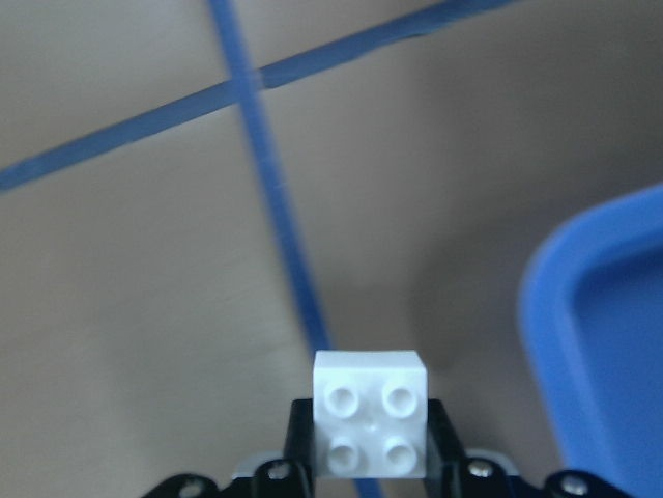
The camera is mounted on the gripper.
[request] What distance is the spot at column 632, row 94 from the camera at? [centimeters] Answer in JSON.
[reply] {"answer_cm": 19.6}
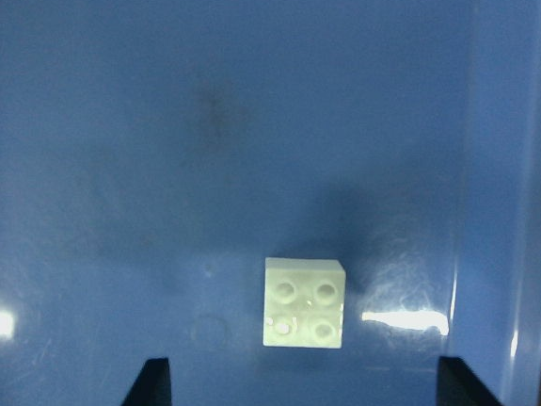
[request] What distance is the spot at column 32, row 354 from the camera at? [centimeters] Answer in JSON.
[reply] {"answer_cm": 23.5}
